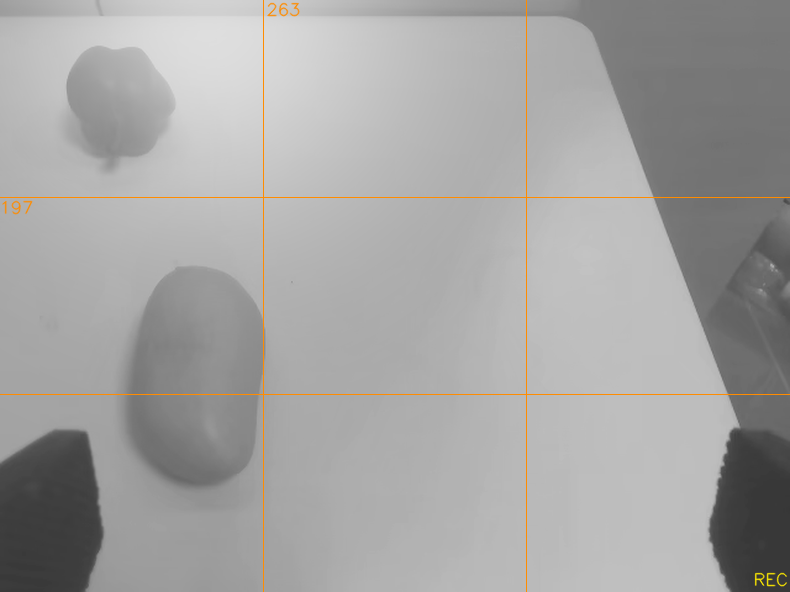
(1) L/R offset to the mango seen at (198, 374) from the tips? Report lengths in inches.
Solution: The lateral shift required before the jaws line up with the mango seen at (198, 374) is 3.9 inches left.
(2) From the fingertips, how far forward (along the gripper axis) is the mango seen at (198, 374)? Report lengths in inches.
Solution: Along the gripper's pointing direction, the mango seen at (198, 374) lies ahead of the fingertips by 8.8 inches.
